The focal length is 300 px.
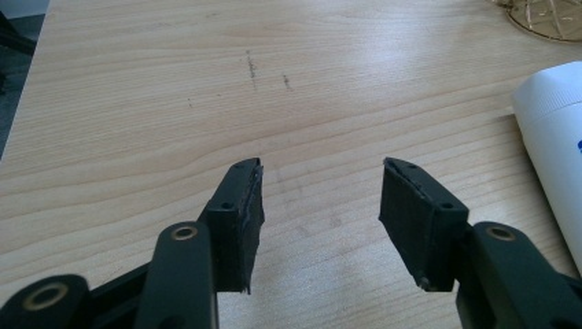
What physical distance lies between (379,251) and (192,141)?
11.8cm

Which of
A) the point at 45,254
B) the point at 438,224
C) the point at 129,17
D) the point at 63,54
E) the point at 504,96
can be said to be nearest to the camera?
the point at 438,224

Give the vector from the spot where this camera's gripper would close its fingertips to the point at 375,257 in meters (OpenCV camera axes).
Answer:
(0.029, 0.035, 0.023)

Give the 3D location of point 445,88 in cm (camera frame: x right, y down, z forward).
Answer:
(10.1, -5.0, 19.5)

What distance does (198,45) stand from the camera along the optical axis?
222mm

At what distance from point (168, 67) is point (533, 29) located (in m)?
0.271

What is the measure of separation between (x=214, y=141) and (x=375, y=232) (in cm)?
10.1

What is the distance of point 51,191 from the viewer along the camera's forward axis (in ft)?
0.516

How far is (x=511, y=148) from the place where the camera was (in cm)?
16.8

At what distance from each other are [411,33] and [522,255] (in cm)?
21.1

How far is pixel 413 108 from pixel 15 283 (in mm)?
224

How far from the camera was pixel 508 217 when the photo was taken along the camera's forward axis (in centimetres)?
14.6

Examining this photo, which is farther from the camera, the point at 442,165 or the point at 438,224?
the point at 442,165

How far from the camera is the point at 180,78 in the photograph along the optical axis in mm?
203

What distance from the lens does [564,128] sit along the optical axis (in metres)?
0.138

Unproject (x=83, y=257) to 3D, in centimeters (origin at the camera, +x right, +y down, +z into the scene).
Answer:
(-9.7, 4.3, 13.8)

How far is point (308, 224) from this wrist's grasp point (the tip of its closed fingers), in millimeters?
39

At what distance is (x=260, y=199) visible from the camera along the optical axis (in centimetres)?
10.1

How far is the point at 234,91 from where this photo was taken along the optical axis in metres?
0.196

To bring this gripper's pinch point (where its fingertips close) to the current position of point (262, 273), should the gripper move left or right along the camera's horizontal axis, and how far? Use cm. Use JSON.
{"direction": "left", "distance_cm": 2.2}

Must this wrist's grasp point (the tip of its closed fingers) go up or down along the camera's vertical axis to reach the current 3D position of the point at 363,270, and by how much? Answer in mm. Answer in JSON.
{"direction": "down", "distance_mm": 40}

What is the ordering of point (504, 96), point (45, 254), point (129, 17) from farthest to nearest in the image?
point (129, 17)
point (504, 96)
point (45, 254)

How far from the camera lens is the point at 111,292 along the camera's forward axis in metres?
0.062

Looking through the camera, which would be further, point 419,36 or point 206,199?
point 419,36

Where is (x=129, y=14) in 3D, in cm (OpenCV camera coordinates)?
(-13.5, -12.6, 24.6)

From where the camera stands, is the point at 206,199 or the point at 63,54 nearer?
the point at 206,199

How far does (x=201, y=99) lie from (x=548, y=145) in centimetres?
19.2
